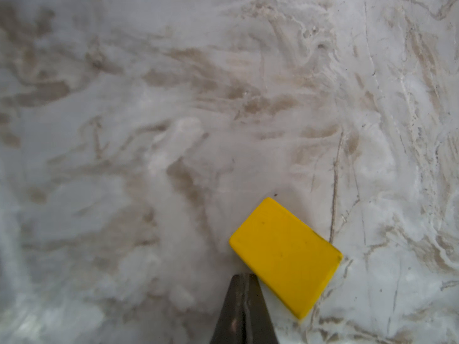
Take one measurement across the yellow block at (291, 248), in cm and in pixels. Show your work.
Real span ≈ 2.8 cm
Edges: (263, 281), (310, 228)
Apparent span = sqrt((310 - 263)^2 + (281 - 228)^2) = 71 px
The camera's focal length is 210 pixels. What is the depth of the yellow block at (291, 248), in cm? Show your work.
Distance from the camera = focal length * real span / apparent span = 210 * 2.8 / 71 = 8.3 cm
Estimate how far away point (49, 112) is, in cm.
7.9
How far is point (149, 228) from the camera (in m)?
0.088
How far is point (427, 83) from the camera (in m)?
0.164
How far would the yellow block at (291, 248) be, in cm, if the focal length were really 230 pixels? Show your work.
Distance from the camera = focal length * real span / apparent span = 230 * 2.8 / 71 = 9.1 cm
